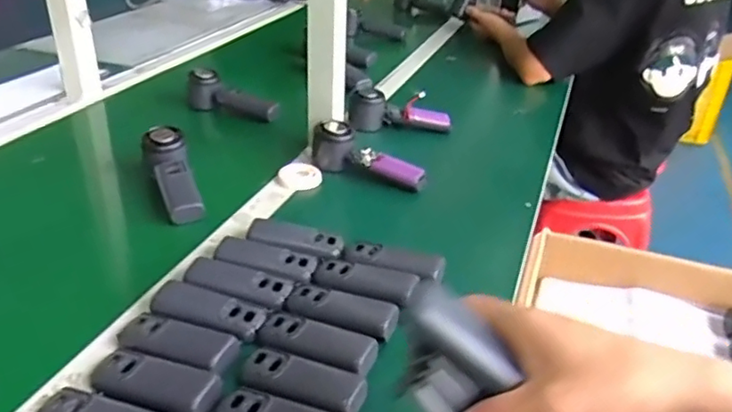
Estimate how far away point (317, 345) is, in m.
0.54
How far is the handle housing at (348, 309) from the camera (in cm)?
58.0
